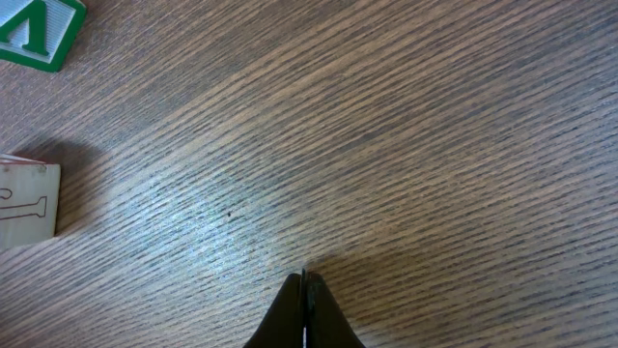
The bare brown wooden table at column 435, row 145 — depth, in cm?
9.7 centimeters

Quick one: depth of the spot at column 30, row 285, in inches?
5.3 inches

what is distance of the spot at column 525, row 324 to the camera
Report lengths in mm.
91 millimeters

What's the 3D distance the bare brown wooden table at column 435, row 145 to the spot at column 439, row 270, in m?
0.039 meters

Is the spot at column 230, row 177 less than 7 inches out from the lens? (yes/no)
Yes

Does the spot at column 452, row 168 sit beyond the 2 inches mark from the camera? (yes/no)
Yes

